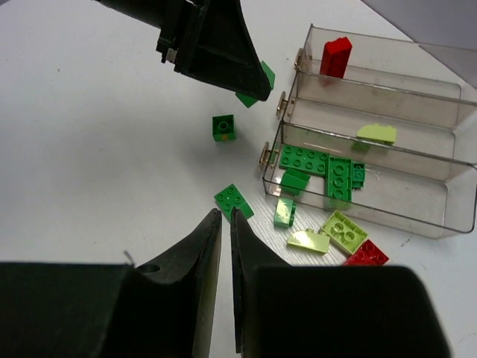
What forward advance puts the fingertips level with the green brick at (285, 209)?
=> 0.120 metres
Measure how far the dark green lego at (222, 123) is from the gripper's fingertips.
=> 0.289 metres
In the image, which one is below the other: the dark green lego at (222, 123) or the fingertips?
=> the fingertips
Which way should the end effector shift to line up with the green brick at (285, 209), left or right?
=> right
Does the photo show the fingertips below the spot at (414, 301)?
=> no
